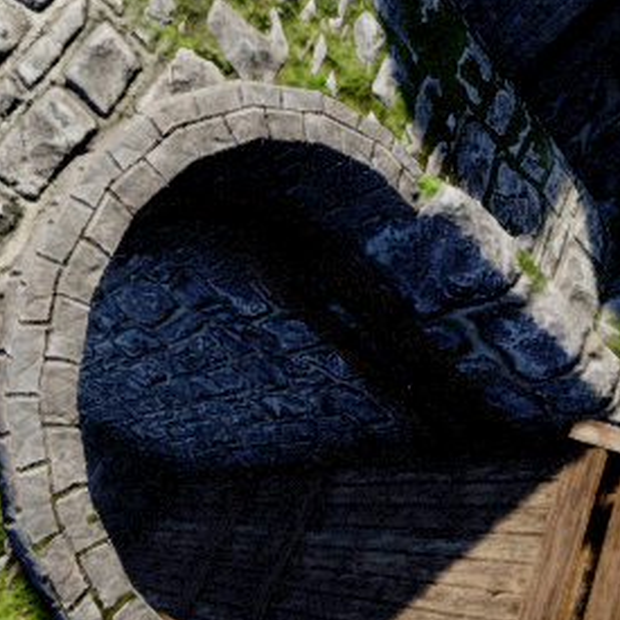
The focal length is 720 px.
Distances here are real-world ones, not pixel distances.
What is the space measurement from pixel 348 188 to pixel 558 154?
238 centimetres

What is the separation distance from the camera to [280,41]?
4.22 m

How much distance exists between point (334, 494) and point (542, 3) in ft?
14.6

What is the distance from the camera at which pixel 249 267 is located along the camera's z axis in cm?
528

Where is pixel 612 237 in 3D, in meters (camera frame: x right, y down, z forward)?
(2.49, -0.54, 6.32)

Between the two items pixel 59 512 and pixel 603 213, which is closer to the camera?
pixel 59 512

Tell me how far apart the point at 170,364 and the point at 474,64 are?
451 centimetres

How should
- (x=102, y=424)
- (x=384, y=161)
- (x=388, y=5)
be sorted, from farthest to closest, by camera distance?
(x=102, y=424) > (x=388, y=5) > (x=384, y=161)

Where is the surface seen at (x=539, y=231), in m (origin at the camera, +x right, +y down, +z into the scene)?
(1.66, -0.53, 5.54)

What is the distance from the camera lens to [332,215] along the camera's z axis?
189 inches

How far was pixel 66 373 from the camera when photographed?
9.43 feet

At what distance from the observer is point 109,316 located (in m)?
7.85

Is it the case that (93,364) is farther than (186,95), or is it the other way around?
(93,364)

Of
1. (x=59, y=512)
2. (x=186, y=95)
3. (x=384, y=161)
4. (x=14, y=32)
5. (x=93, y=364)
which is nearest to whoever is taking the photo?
(x=59, y=512)

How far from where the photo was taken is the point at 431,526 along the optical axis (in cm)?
580

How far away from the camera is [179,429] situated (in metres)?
9.66

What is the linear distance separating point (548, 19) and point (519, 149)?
105cm

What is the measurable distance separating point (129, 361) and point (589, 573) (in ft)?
18.3

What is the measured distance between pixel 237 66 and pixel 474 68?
2079mm

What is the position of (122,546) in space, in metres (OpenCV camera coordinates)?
(-2.97, 3.76, 10.78)

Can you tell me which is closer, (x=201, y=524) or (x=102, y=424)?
(x=201, y=524)

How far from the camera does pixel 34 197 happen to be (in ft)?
10.2

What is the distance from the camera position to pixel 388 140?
14.6ft
